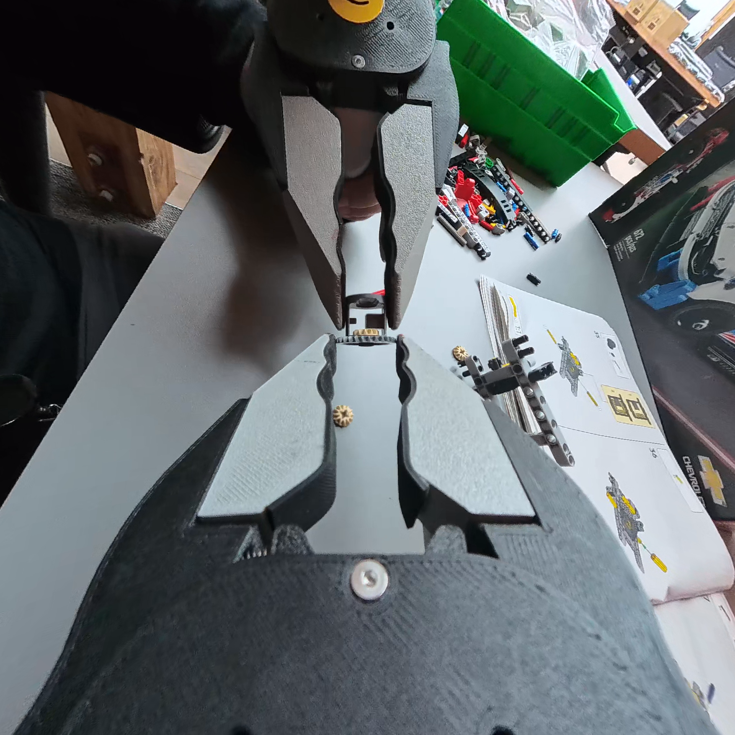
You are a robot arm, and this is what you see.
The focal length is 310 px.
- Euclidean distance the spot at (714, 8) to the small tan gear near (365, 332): 570.6 centimetres
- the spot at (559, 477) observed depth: 7.1 centimetres
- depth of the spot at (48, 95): 67.4 centimetres
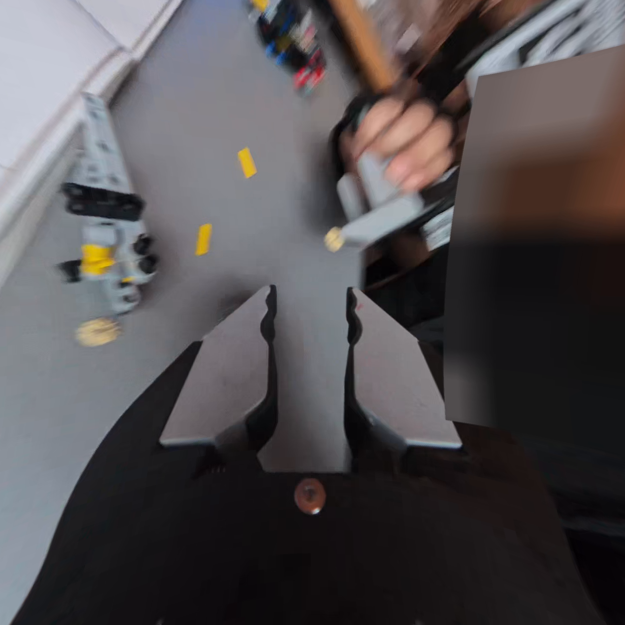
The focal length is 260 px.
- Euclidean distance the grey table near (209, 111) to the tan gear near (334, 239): 16.0 centimetres
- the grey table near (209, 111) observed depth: 21.5 centimetres
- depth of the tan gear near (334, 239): 17.1 centimetres
